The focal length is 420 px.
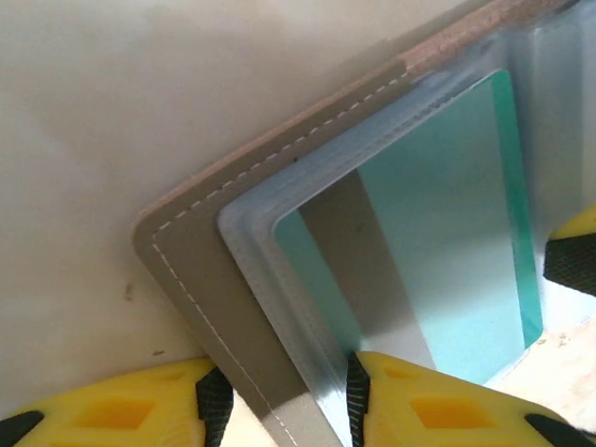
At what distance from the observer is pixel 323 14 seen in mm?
72

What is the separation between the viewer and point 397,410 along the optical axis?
0.066 metres

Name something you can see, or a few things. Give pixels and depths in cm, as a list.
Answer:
- teal card (447,234): 9.2 cm

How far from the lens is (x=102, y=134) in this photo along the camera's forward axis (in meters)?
0.062

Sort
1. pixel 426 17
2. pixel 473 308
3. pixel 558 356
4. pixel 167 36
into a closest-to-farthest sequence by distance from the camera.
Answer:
pixel 167 36, pixel 426 17, pixel 473 308, pixel 558 356

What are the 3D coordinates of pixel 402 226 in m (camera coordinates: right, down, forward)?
(0.021, 0.000, 0.085)

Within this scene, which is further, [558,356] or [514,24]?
[558,356]

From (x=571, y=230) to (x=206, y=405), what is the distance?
9.2 centimetres

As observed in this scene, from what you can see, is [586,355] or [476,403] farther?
[586,355]

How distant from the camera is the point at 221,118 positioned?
7.0 centimetres

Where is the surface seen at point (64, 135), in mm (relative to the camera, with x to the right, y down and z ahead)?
(-34, -13, 60)

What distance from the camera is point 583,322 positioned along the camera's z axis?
6.52 inches

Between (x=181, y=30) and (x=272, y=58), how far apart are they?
16 mm

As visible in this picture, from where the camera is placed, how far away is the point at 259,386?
3.34 inches

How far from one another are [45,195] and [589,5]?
0.369 ft

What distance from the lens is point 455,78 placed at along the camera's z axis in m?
0.081

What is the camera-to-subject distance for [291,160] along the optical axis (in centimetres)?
7.4

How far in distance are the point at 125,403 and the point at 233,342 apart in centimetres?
2.1
